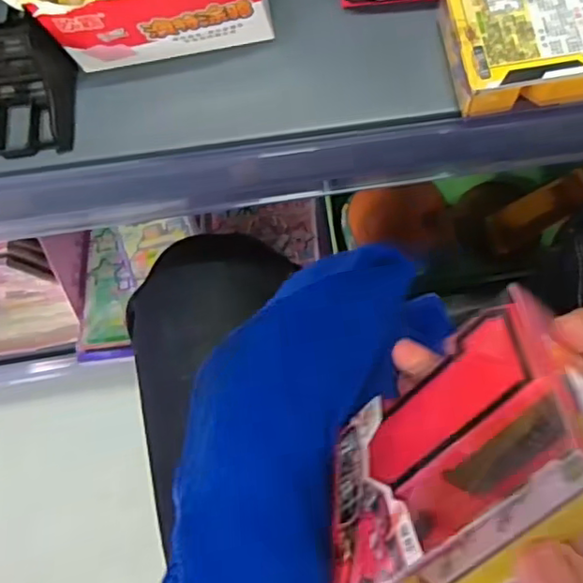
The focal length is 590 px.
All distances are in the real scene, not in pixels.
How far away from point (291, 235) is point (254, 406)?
54.1 centimetres

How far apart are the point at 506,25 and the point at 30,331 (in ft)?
2.41

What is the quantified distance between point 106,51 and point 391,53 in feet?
0.55

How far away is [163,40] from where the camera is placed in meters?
0.34

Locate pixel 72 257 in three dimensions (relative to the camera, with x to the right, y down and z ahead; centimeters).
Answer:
(-25.5, -5.3, 78.0)

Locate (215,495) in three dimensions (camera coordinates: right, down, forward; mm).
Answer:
(-24, 69, 240)

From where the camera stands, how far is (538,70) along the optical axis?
282 mm

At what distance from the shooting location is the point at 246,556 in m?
0.23

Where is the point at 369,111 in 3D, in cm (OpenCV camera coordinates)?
(5.4, -12.5, 38.6)

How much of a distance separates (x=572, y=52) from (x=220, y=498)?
10.47 inches

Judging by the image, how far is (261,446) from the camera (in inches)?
9.51

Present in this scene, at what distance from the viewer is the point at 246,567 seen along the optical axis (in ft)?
0.77

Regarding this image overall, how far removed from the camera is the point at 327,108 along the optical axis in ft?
1.28

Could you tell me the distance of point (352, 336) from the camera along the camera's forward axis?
261 mm

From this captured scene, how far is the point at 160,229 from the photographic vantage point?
740 millimetres

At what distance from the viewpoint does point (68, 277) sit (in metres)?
0.77
